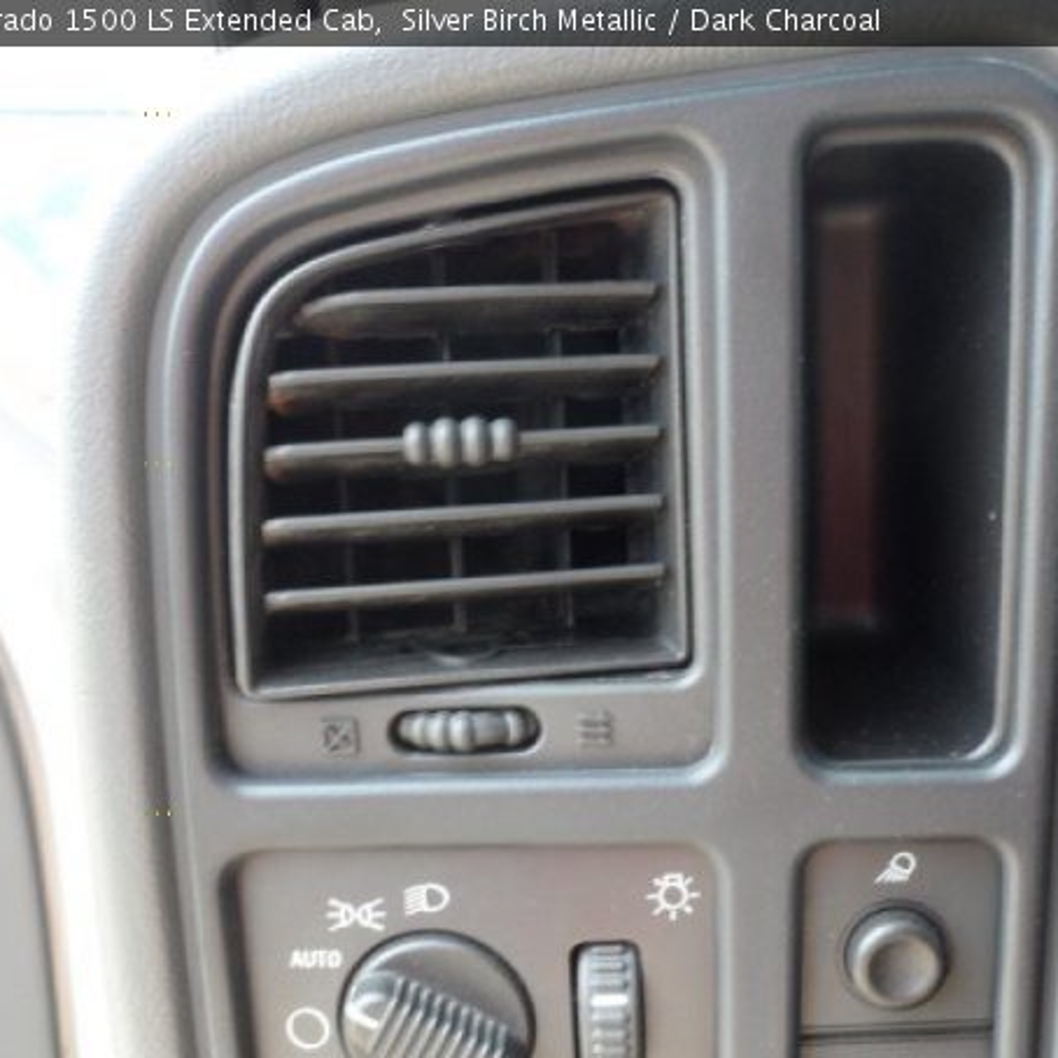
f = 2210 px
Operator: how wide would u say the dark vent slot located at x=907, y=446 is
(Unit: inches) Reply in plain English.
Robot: I'd estimate 1.5in.
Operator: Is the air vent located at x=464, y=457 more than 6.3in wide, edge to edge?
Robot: no
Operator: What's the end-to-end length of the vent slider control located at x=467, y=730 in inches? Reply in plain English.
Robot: Somewhere around 1.1in.
